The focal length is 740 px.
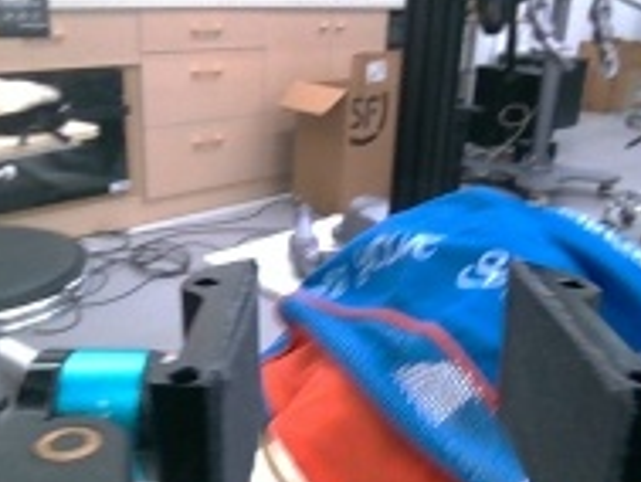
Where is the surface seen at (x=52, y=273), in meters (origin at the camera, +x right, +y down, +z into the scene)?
(-0.371, 0.045, 1.013)

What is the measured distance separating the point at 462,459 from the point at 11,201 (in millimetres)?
2582

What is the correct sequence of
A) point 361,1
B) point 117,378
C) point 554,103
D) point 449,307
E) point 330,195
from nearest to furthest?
1. point 117,378
2. point 449,307
3. point 330,195
4. point 361,1
5. point 554,103

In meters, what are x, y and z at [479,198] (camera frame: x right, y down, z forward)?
(0.054, -0.014, 0.250)

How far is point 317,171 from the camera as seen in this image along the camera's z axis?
300.8cm

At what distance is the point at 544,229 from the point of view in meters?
0.231

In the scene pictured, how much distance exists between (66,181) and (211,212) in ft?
2.077

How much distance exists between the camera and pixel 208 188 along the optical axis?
3017 millimetres

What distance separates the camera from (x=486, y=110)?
11.962 feet

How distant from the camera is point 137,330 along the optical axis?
2.051m

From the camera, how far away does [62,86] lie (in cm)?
251.3

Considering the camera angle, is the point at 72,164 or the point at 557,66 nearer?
the point at 72,164

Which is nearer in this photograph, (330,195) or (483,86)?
(330,195)

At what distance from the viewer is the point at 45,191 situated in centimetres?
258.5

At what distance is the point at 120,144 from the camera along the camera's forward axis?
8.959 ft

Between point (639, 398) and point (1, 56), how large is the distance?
2550 millimetres

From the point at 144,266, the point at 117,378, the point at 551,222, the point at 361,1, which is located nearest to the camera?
the point at 117,378

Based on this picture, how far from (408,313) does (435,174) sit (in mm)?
1172

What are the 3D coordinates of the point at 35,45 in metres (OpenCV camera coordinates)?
(-0.923, -0.629, 2.413)

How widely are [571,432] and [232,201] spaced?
10.035ft

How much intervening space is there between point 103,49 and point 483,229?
8.404ft

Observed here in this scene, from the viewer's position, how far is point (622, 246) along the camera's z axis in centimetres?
23.4

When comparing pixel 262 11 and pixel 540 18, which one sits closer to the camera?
pixel 262 11
